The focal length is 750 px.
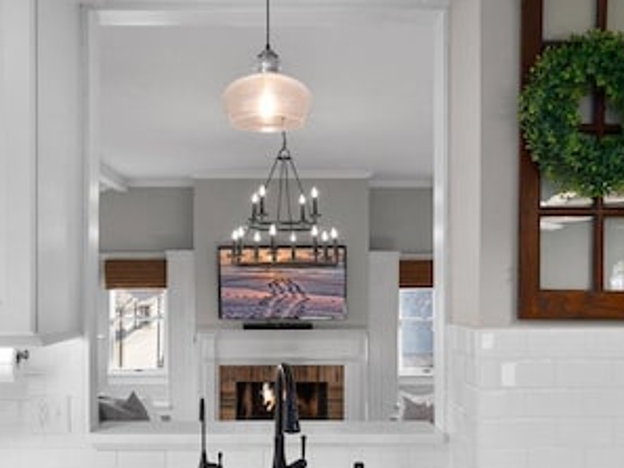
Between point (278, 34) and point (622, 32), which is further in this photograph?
point (278, 34)

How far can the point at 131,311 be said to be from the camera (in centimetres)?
741

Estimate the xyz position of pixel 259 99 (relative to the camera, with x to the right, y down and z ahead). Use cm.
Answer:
(-15, -37, 208)

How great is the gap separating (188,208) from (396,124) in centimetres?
287

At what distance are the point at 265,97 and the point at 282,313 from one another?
4.90m

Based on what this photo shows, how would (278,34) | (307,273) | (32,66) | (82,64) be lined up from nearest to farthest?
1. (32,66)
2. (82,64)
3. (278,34)
4. (307,273)

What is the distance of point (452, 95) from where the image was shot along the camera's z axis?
7.92ft

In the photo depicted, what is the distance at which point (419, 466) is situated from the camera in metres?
2.31

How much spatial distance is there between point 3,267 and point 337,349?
5.23m

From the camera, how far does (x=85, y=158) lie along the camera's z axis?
239cm

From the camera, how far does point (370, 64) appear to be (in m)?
3.71

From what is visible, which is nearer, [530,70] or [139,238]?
[530,70]

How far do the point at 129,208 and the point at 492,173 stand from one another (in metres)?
5.64

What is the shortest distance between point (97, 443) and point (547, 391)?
133 centimetres

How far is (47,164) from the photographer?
6.65ft

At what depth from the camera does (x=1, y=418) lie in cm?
225

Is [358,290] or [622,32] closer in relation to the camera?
[622,32]

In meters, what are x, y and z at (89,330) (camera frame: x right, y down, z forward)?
(-0.70, 0.30, 2.29)

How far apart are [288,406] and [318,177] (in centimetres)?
510

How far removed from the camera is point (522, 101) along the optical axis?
203 cm

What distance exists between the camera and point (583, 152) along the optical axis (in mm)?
1963

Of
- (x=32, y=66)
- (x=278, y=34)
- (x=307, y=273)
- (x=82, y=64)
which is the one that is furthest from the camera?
(x=307, y=273)

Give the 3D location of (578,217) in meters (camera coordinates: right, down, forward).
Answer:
(0.71, -0.04, 2.03)
